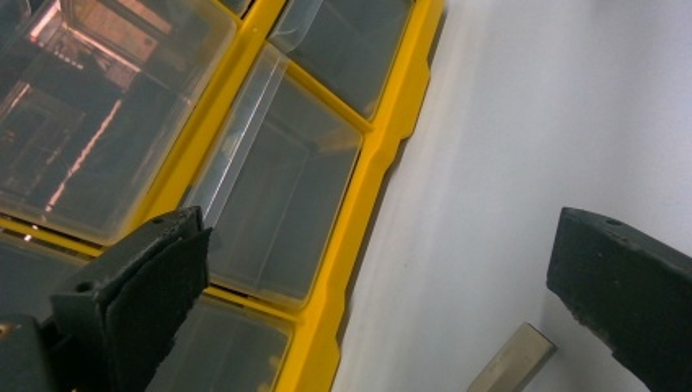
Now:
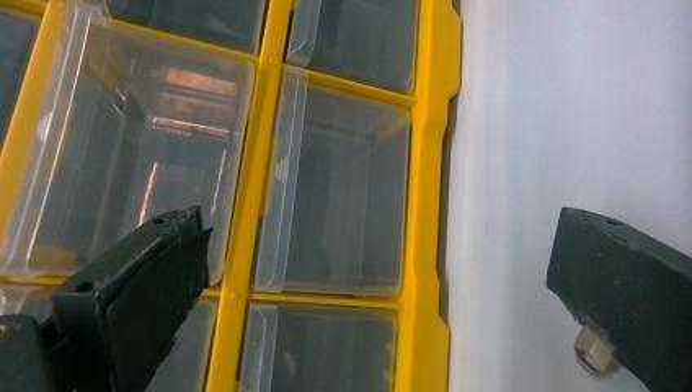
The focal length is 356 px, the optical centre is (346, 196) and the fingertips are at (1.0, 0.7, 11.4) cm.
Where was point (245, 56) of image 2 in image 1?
[229, 13]
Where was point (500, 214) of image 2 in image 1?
[421, 257]
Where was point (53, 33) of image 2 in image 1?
out of view
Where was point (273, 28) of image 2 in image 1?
[267, 2]
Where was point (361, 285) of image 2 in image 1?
[259, 286]
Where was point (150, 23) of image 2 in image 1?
out of view
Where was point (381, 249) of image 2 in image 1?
[291, 257]
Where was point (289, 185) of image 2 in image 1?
[234, 165]
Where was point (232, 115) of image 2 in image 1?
[194, 66]
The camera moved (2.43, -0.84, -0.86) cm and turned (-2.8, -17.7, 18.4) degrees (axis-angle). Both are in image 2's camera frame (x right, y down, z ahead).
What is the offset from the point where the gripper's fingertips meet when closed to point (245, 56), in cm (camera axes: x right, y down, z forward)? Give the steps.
In image 1: (229, 13)
Lens distortion: small
With the camera's turn undone = (229, 13) rotated by (2.8, 17.7, -18.4) degrees = (289, 32)
Parallax in x = 289 - 245 = 44 px
Pixels from centre = 289 - 346 = -57 px
Depth = (focal length * move right - pixels from centre * move ahead) / parallax = (356 * 2.43 - (-57) * (-0.86)) / 44 = (865.08 - 49.02) / 44 = 816.06 / 44 = 18.5 cm
Right of the camera = (x - centre x) * depth / focal length = (245 - 346) * 18.5 / 356 = -5.2 cm
Down from the camera = (y - centre y) * depth / focal length = (56 - 196) * 18.5 / 356 = -7.3 cm
Offset = (right, down, depth) - fingertips = (-5.2, -7.3, 18.5) - (1.0, 0.7, 11.4) = (-6.2, -8.0, 7.1) cm
Would the fingertips close on that exact spot? no
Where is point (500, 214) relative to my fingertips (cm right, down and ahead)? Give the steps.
In image 1: (421, 257)
Lens distortion: small
With the camera's turn undone = (421, 257) rotated by (2.8, 17.7, -18.4) degrees = (561, 197)
Parallax in x = 561 - 500 = 61 px
Pixels from centre = 561 - 346 = 215 px
Depth = (focal length * move right - pixels from centre * move ahead) / parallax = (356 * 2.43 - 215 * (-0.86)) / 61 = (865.08 - (-184.9)) / 61 = 1049.98 / 61 = 17.2 cm
Right of the camera = (x - centre x) * depth / focal length = (500 - 346) * 17.2 / 356 = 7.4 cm
Down from the camera = (y - centre y) * depth / focal length = (214 - 196) * 17.2 / 356 = 0.9 cm
Offset = (right, down, depth) - fingertips = (7.4, 0.9, 17.2) - (1.0, 0.7, 11.4) = (6.4, 0.2, 5.8) cm
Would the fingertips close on that exact spot? no
